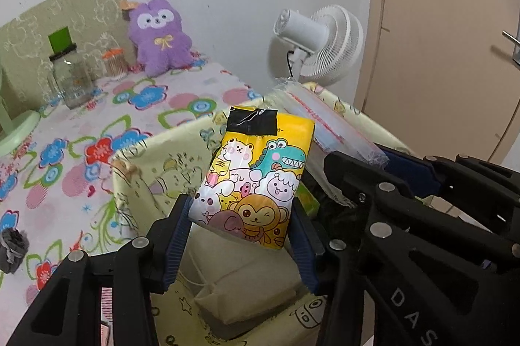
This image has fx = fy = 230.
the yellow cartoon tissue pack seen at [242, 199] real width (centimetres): 4.7
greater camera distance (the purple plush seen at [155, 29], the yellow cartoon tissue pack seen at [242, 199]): purple plush
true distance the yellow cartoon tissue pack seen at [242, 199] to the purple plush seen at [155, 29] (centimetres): 49.2
